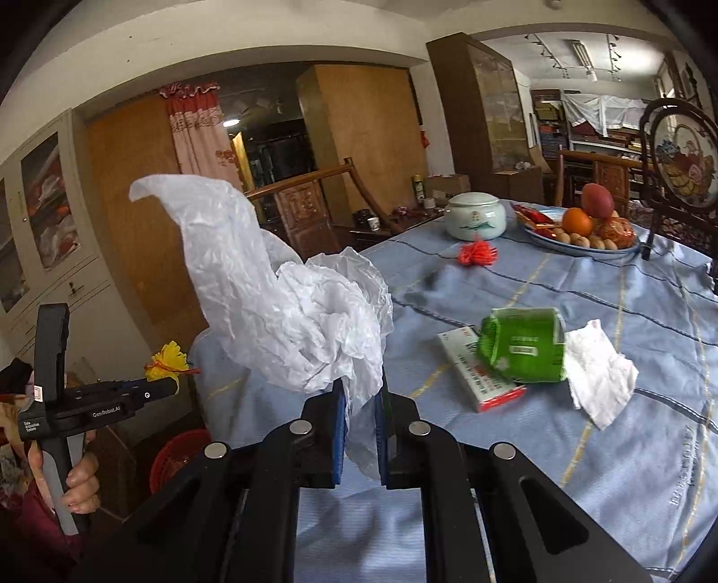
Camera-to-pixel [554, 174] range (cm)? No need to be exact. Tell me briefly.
277 cm.
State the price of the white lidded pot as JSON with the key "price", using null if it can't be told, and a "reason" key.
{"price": null, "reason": "The price can't be told from the photo."}
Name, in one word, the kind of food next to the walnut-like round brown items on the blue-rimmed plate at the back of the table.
Fruit
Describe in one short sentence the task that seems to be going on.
Black grippers are being used to pick up and handle items at a cloth-covered table.
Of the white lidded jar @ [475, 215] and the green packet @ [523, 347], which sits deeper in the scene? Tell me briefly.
The white lidded jar, it's more distant.
